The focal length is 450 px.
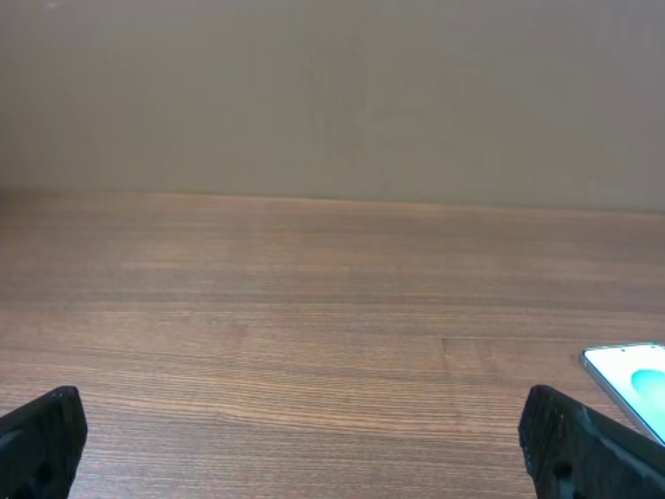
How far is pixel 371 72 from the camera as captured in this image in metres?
0.562

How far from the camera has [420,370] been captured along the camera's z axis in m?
0.352

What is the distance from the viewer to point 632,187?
62.5 cm

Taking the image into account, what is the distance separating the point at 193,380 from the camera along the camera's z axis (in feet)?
1.096

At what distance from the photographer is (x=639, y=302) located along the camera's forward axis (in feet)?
1.443

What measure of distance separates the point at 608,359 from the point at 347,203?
364 mm

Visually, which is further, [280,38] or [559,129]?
[559,129]

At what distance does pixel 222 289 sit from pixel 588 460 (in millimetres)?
395

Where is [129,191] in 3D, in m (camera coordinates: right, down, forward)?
(-0.300, -0.085, 0.646)

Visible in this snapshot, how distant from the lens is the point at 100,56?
56.2 centimetres

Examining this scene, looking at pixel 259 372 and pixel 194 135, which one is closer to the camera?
pixel 259 372

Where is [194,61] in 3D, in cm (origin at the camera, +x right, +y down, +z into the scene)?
(-17.6, -24.0, 56.2)

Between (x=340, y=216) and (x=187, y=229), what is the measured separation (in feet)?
0.636

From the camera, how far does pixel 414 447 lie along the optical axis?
0.292 m

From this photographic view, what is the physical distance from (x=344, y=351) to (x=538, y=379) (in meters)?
0.149

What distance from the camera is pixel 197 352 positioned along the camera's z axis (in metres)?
0.361

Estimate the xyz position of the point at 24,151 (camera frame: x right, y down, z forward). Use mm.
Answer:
(-454, -144, 630)

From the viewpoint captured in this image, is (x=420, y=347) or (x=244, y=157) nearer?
(x=420, y=347)

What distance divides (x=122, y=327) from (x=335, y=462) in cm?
22.3

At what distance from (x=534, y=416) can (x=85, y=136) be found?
0.682 m

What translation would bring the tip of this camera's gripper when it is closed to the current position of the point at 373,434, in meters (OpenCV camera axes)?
(0.033, 0.089, 0.204)

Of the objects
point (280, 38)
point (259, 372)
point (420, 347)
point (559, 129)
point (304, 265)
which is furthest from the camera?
point (559, 129)

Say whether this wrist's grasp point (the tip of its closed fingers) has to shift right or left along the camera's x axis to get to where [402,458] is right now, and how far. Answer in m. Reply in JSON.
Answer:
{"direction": "right", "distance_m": 0.050}

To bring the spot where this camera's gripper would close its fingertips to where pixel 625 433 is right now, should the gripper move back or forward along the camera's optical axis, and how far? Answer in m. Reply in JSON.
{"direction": "back", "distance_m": 0.022}

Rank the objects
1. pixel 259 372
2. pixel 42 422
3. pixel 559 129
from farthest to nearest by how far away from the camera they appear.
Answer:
1. pixel 559 129
2. pixel 259 372
3. pixel 42 422

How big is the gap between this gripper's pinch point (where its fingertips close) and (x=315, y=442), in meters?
0.217

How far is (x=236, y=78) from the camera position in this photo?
0.571 metres
